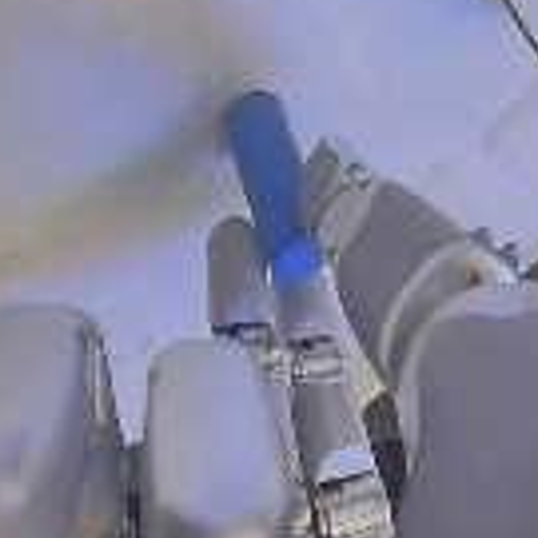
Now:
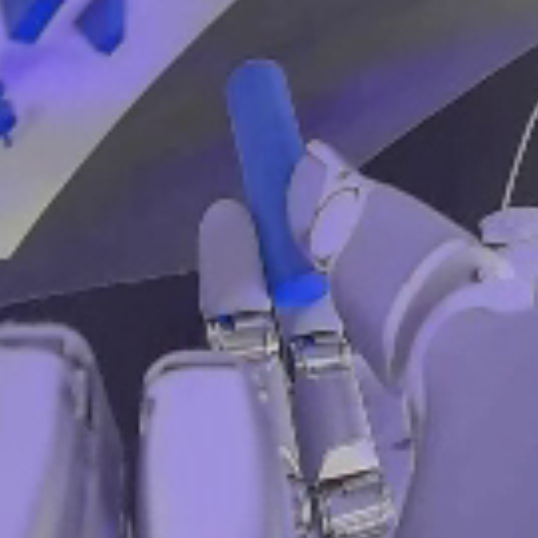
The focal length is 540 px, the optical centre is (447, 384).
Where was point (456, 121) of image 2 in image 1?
out of view
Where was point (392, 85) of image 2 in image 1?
out of view
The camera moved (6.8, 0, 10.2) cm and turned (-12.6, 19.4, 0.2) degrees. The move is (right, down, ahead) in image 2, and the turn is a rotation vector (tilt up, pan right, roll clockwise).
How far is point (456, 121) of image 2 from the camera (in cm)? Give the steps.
In image 1: out of view, so can't triangulate
Depth by eye ≈ 64.6 cm
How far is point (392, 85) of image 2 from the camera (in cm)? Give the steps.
In image 1: out of view, so can't triangulate
Depth by eye ≈ 49.0 cm
